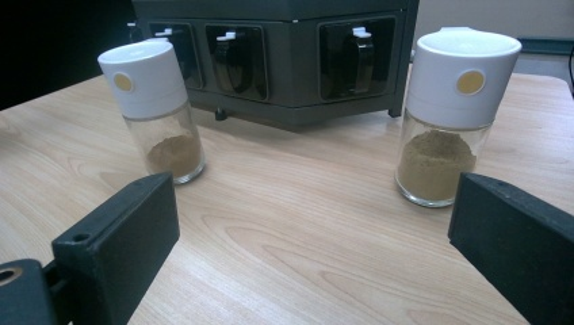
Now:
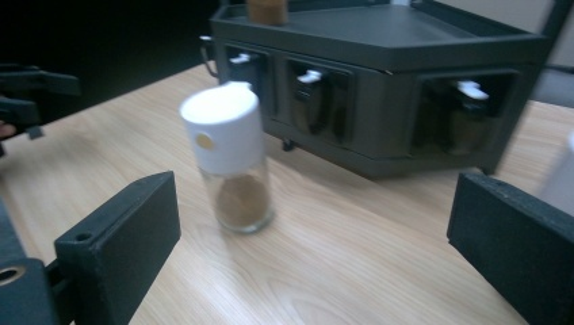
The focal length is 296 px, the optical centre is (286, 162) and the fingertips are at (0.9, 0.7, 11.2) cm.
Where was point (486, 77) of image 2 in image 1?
[373, 23]
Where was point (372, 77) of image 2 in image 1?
[279, 28]
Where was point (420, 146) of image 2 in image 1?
[331, 92]
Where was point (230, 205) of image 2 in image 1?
[161, 157]
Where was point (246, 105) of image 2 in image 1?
[162, 49]
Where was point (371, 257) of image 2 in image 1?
[297, 187]
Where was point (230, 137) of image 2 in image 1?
[149, 76]
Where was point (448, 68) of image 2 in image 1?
[340, 15]
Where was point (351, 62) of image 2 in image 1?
[259, 18]
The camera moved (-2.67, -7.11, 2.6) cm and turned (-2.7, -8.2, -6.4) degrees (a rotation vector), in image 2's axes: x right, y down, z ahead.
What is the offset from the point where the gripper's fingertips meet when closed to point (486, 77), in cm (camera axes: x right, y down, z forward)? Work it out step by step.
Same point in image 1: (373, 23)
Lens distortion: small
Without the rotation = (373, 23) rotated by (2.7, 8.2, 6.4) degrees = (442, 11)
Parallax in y = 11 - 77 = -66 px
Pixels from centre = 11 - 162 = -151 px
Depth = (focal length * move down - pixels from centre * move ahead) / parallax = (296 * (-7.11) - (-151) * 2.6) / (-66) = (-2104.56 - (-392.6)) / (-66) = -1711.96 / (-66) = 25.9 cm
Right of the camera: about 17.7 cm
Down from the camera: about -7.5 cm
Offset = (right, down, depth) - fingertips = (17.7, -7.5, 25.9) - (0.9, 0.7, 11.2) = (16.8, -8.2, 14.7) cm
Between the fingers? no
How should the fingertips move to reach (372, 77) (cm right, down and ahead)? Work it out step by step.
Same point in image 1: (279, 28)
Lens distortion: small
Without the rotation = (279, 28) rotated by (2.7, 8.2, 6.4) degrees = (338, 12)
Parallax in y = 12 - 77 = -65 px
Pixels from centre = 12 - 162 = -150 px
Depth = (focal length * move down - pixels from centre * move ahead) / parallax = (296 * (-7.11) - (-150) * 2.6) / (-65) = (-2104.56 - (-390)) / (-65) = -1714.56 / (-65) = 26.4 cm
Right of the camera = (x - centre x) * depth / focal length = (372 - 286) * 26.4 / 296 = 7.7 cm
Down from the camera = (y - centre y) * depth / focal length = (77 - 162) * 26.4 / 296 = -7.6 cm
Offset = (right, down, depth) - fingertips = (7.7, -7.6, 26.4) - (0.9, 0.7, 11.2) = (6.8, -8.3, 15.2) cm
Between the fingers? no
